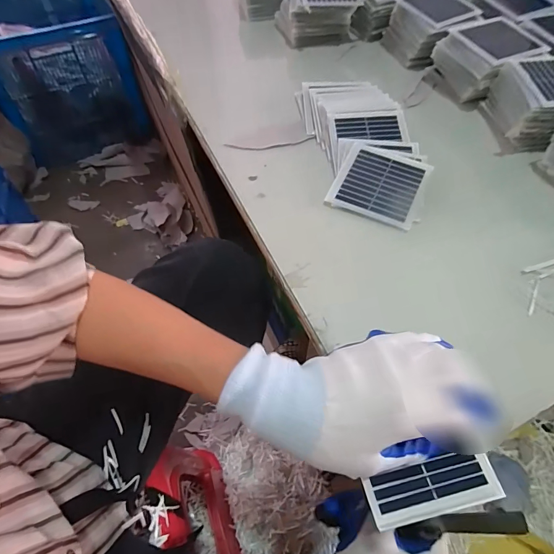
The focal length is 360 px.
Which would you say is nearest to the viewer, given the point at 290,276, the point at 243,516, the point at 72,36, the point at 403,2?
the point at 290,276

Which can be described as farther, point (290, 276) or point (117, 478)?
point (117, 478)

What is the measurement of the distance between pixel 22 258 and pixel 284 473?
0.80m

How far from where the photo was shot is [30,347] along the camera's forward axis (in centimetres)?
22.8

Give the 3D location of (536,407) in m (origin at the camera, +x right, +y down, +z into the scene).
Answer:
(0.200, 0.101, 0.274)

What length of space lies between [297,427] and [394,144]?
0.36 m

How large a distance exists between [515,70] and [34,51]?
1.59 meters

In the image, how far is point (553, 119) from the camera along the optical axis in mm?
424

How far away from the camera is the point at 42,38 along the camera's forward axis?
1.34 m

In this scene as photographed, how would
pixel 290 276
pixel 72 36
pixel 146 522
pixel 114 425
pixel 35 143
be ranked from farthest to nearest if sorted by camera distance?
pixel 35 143, pixel 72 36, pixel 146 522, pixel 114 425, pixel 290 276

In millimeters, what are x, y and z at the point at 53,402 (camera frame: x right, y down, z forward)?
(-238, 135, 378)

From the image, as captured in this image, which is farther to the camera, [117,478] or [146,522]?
[146,522]

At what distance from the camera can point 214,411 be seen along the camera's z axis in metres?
1.01

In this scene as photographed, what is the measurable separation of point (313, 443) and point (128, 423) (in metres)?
0.27

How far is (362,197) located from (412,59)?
326 millimetres

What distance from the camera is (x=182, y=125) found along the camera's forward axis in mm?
535

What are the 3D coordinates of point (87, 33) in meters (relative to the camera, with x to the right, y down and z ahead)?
(-0.710, -0.909, 1.412)

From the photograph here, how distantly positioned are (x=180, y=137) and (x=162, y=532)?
92.8 centimetres

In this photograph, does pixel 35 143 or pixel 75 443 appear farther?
pixel 35 143

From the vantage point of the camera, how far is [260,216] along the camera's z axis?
15.64 inches

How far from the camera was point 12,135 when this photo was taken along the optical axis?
4.430 feet

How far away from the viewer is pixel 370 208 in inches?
15.60

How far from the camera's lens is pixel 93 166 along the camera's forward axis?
1.65 m
